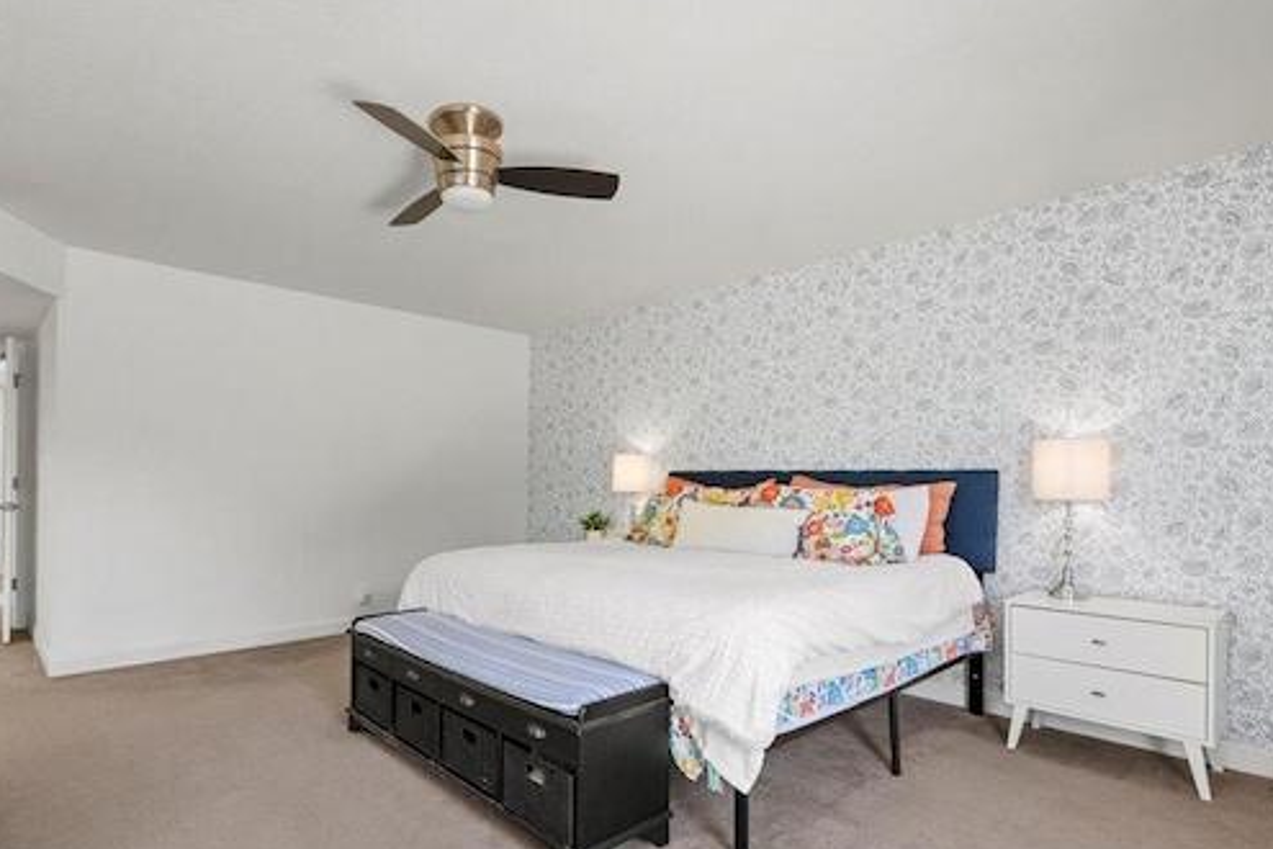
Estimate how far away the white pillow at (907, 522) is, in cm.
338.1
